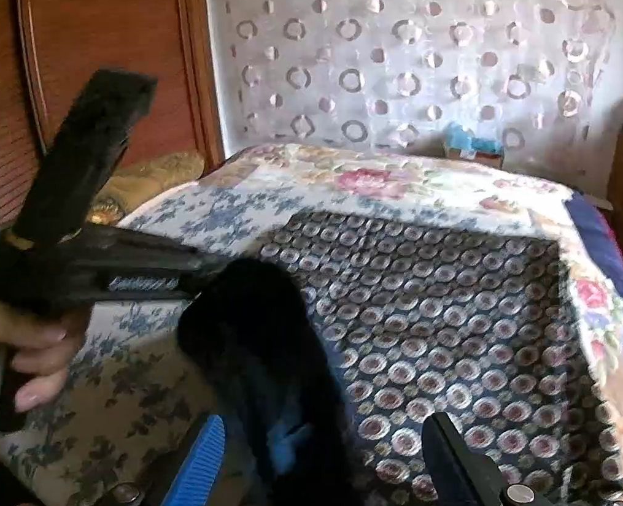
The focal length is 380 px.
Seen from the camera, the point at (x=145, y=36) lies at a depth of 1.039 metres.
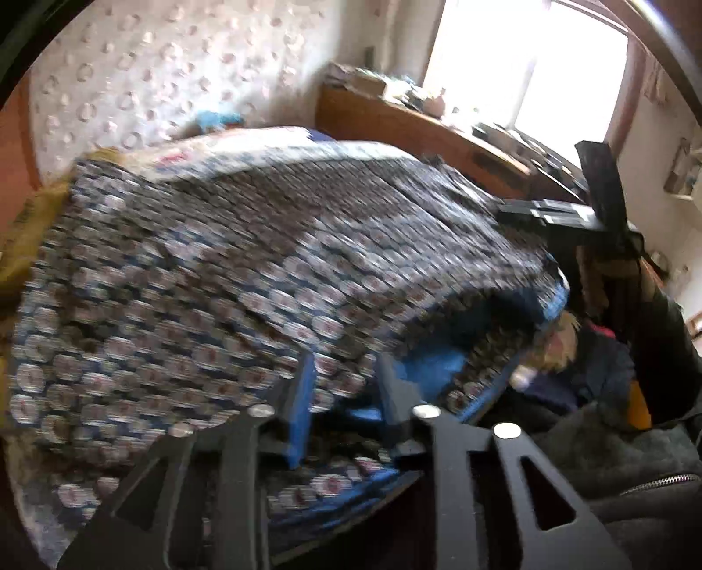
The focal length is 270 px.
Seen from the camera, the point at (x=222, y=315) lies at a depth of 0.157 metres.
